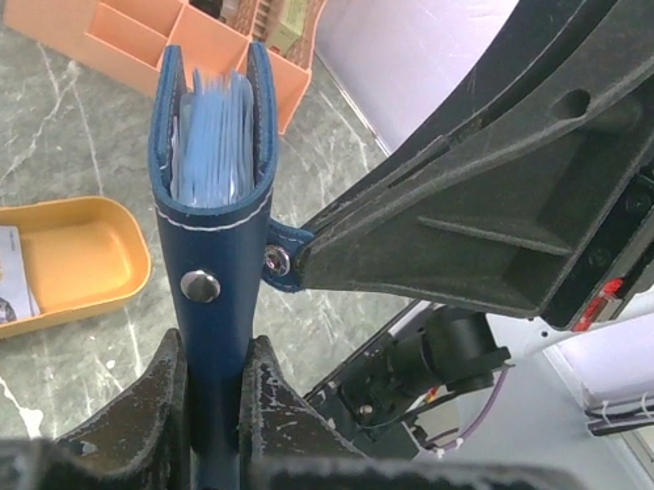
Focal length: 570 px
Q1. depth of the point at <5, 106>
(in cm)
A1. 52.7

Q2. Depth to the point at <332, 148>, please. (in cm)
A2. 78.3

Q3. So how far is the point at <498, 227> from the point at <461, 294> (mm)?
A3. 22

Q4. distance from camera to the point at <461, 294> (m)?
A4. 0.176

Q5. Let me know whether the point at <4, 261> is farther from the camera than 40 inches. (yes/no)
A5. No

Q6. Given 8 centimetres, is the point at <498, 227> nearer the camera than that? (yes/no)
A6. No

